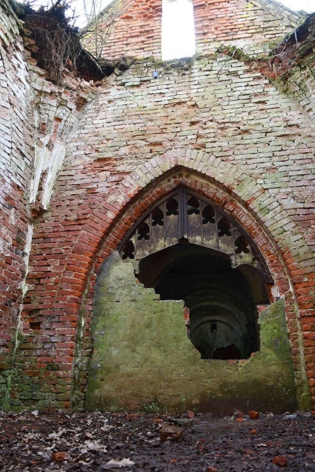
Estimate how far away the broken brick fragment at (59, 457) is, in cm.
250.8
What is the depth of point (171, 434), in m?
3.037
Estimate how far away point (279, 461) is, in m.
2.328
